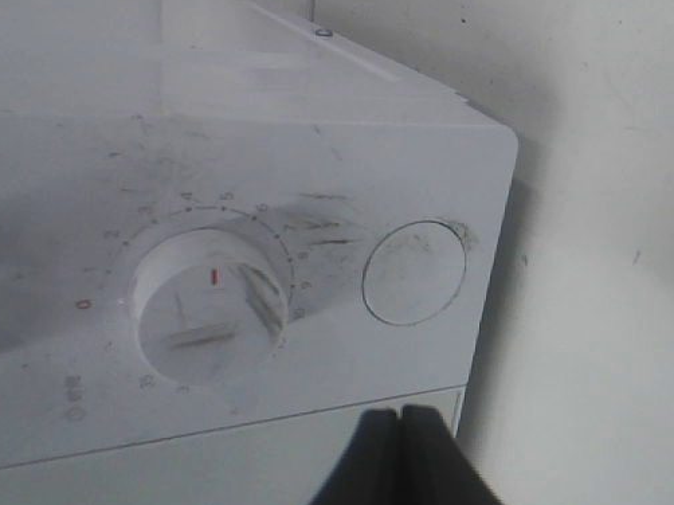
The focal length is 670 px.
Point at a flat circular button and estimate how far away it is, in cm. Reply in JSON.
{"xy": [415, 274], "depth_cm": 20.5}
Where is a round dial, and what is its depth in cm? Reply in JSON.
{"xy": [208, 302], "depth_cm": 16.1}
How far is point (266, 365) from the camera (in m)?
0.197
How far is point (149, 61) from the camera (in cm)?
20.8
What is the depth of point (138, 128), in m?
0.153
